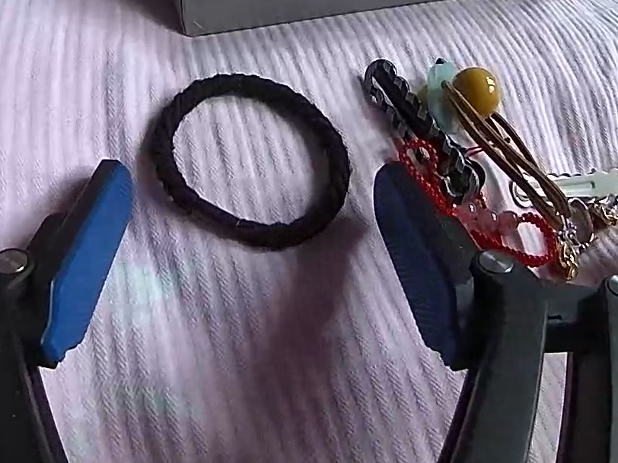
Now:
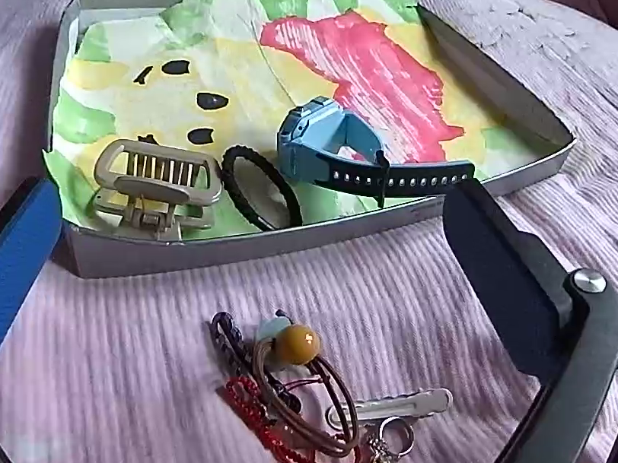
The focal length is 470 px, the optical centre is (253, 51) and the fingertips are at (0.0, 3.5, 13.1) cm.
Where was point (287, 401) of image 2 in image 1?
[470, 169]
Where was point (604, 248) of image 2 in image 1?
out of view
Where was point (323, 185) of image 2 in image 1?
out of view
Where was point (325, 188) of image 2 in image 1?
out of view
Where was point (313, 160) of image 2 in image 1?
out of view
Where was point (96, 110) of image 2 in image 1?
out of view
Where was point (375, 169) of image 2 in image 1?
out of view
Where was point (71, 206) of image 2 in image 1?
out of view
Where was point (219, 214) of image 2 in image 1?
out of view
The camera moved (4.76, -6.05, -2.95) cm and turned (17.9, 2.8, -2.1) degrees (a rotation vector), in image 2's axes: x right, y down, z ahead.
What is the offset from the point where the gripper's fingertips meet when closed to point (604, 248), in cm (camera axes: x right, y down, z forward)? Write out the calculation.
Match in image 1: out of view, so can't triangulate
Depth by eye ≈ 21.8 cm
Right of the camera ≈ 22.5 cm
Down from the camera ≈ 12.7 cm
Offset = (right, down, depth) - fingertips = (22.5, 12.7, 21.8) - (0.0, 3.5, 13.1) = (22.5, 9.2, 8.7) cm
Would the fingertips close on that exact spot? no
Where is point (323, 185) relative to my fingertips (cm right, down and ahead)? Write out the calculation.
Match in image 1: out of view, so can't triangulate
Depth by eye ≈ 24.1 cm
Right of the camera ≈ 3.7 cm
Down from the camera ≈ 7.2 cm
Offset = (right, down, depth) - fingertips = (3.7, 7.2, 24.1) - (0.0, 3.5, 13.1) = (3.7, 3.7, 11.0) cm
Would the fingertips close on that exact spot? no
